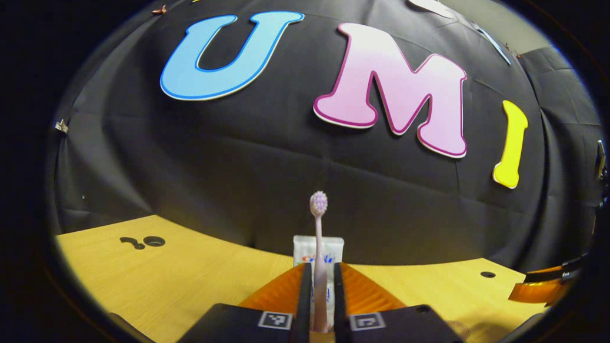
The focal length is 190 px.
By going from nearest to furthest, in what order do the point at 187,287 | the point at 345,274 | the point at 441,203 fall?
1. the point at 345,274
2. the point at 187,287
3. the point at 441,203

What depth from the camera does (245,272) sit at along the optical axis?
289 mm

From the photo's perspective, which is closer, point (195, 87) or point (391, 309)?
point (391, 309)

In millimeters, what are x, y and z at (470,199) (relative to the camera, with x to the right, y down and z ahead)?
(410, 73, 332)

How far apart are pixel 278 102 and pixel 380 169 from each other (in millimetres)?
236

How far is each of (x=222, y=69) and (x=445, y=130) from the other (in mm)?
487

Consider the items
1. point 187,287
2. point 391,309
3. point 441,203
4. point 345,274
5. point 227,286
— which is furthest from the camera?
point 441,203

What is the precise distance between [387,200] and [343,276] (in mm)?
275

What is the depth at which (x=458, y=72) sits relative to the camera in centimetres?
29.9

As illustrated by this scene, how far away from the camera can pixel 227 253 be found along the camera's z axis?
0.350 meters

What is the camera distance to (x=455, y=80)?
302 millimetres

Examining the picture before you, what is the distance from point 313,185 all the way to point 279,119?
0.497ft

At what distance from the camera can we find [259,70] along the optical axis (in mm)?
306

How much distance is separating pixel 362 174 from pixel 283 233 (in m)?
0.213

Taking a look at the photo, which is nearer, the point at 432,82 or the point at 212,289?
the point at 212,289

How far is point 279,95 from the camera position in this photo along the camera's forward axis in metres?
0.316

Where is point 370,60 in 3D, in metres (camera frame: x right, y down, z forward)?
(0.126, -0.262, 0.306)

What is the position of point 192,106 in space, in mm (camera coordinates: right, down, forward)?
(-236, -154, 321)

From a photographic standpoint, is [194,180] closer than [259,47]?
No

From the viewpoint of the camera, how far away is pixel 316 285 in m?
0.118

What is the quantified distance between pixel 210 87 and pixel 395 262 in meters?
0.612

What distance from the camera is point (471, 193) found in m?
0.329

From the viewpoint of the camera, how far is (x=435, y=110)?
312 millimetres
